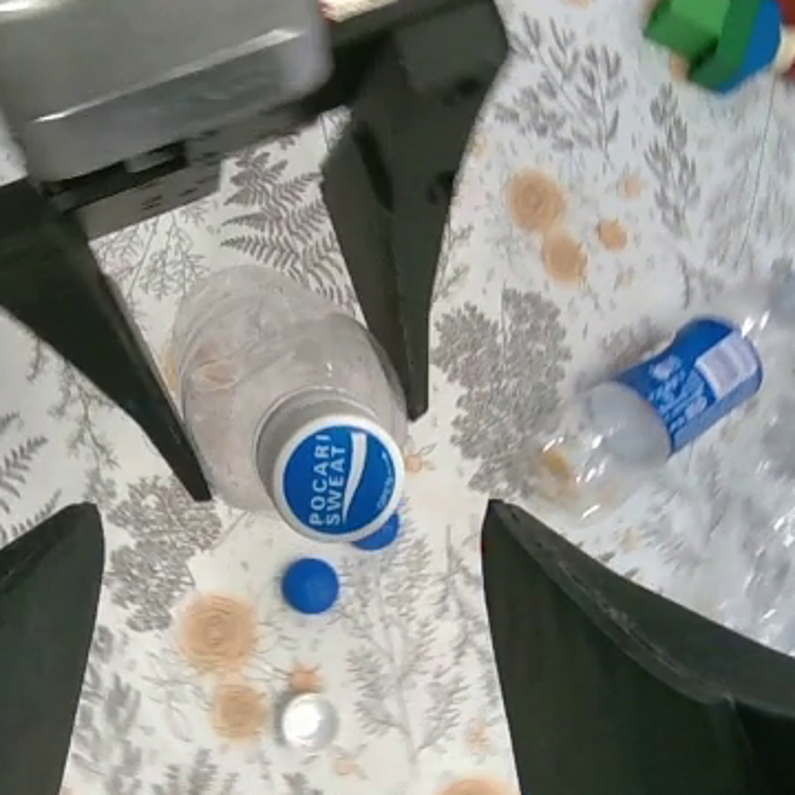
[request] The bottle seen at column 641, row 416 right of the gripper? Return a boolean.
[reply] true
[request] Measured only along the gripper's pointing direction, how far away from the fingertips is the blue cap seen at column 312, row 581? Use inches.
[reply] 5.8
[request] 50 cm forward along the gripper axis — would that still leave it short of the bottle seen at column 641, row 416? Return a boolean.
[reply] false
